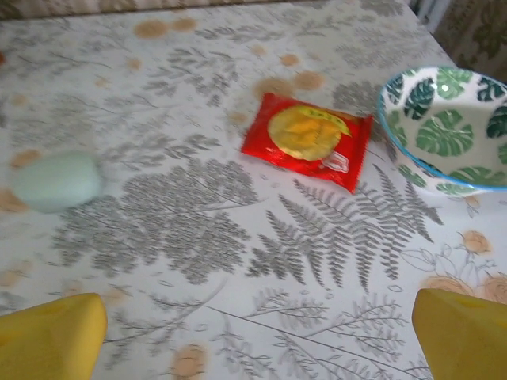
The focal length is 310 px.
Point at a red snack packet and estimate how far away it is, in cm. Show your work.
Location: (308, 138)
Edge pixels: (256, 116), (364, 155)
Apparent span = sqrt((364 - 256)^2 + (155 - 116)^2) = 115 px
True span: about 10.0 cm
Distance from the camera = focal length * true span / apparent span = 310 * 10.0 / 115 = 27.0 cm
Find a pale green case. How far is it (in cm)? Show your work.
Location: (55, 180)
Edge pixels: (48, 155), (64, 210)
Apparent span = sqrt((64 - 48)^2 + (210 - 155)^2) = 57 px
True span: about 4.5 cm
Distance from the camera = focal length * true span / apparent span = 310 * 4.5 / 57 = 24.5 cm
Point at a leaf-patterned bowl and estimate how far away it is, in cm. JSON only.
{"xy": [444, 131], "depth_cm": 27.0}
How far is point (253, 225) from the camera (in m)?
0.236
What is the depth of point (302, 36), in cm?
37.0
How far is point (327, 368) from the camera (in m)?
0.186
